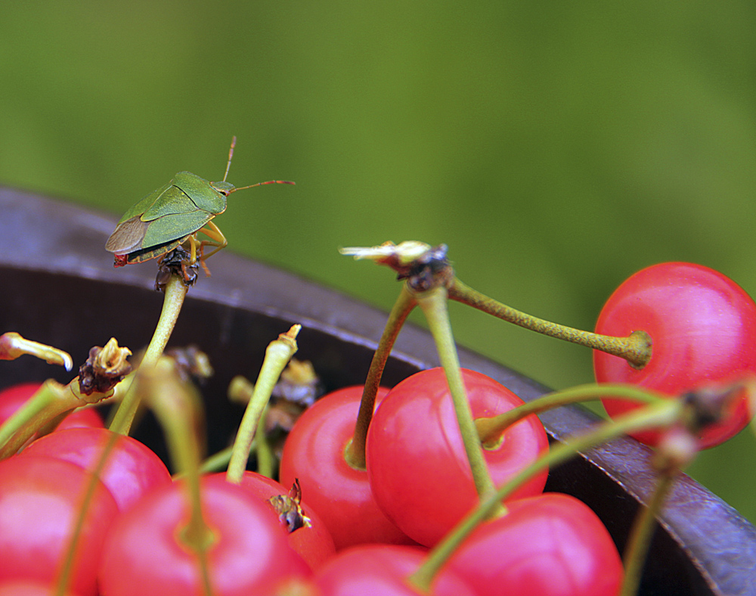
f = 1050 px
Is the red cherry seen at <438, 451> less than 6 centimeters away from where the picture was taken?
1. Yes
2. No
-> 2
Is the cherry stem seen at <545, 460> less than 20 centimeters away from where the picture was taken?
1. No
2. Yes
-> 2
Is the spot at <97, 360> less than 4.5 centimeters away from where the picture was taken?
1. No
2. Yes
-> 1
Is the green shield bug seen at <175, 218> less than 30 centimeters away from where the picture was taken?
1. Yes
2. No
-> 1
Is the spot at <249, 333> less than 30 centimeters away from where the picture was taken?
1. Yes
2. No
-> 1
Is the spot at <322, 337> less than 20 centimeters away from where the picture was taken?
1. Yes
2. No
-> 1
